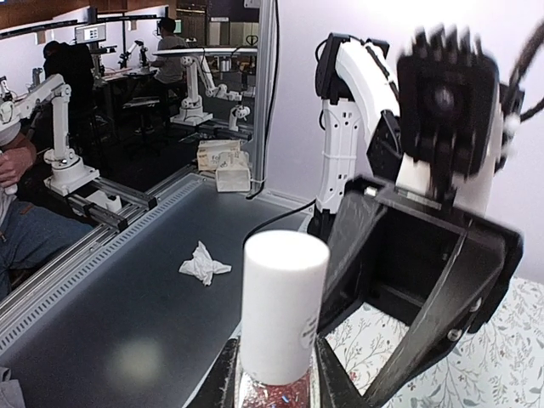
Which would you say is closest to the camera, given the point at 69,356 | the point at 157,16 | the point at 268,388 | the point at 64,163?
the point at 268,388

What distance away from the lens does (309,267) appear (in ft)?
0.20

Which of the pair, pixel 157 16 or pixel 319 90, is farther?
pixel 157 16

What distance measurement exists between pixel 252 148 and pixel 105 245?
461 millimetres

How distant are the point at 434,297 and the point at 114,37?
3921mm

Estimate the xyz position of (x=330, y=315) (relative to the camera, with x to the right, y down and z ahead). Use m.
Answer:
(0.025, 0.049, 0.117)

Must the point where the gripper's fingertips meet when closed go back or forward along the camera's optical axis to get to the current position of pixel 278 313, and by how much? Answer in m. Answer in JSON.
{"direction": "back", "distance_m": 0.030}

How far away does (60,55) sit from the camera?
190.0cm

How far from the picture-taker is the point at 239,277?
55.8 centimetres

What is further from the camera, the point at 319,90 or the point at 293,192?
the point at 293,192

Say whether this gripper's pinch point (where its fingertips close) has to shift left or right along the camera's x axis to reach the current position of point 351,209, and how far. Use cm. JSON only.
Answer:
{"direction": "right", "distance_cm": 3.3}

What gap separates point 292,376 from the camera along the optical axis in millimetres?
67

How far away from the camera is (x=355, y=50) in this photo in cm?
34.1

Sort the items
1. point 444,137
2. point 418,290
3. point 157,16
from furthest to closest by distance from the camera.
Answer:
point 157,16 → point 418,290 → point 444,137

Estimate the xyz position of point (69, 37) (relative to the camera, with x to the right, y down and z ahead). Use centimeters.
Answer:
(-225.3, -181.7, 229.4)

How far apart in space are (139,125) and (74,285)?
3.13 metres

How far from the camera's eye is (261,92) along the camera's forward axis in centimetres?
68.7

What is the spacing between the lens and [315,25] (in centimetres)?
56.8

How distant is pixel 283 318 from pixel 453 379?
0.51m

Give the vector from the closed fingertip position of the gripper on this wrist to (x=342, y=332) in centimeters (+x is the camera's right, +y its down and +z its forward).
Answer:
(12.1, 17.5, 36.6)

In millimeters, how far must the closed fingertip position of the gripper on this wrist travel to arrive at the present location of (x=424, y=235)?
79

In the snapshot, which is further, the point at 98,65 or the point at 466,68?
the point at 98,65

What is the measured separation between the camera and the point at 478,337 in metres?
0.43

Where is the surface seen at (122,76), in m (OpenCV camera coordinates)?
(-1.766, -1.482, 2.877)

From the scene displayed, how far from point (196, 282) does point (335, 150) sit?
35.4cm

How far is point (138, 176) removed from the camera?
8.198 feet

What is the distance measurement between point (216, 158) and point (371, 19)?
1.969ft
